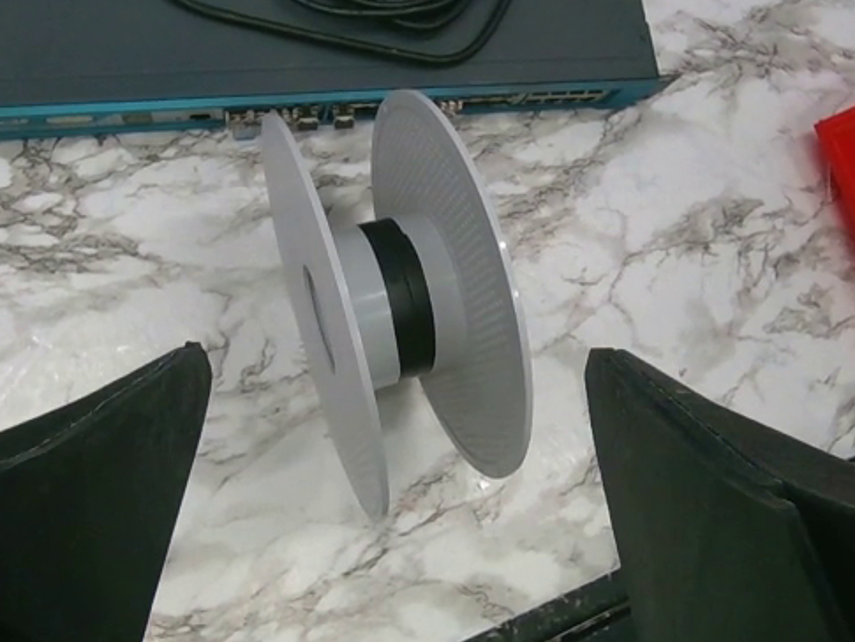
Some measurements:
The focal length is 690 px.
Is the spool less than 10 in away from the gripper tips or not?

yes

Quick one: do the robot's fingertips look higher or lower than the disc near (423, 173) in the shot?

The robot's fingertips are lower in the shot.

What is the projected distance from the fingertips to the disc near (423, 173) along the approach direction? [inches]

That'd be 6.4 in.

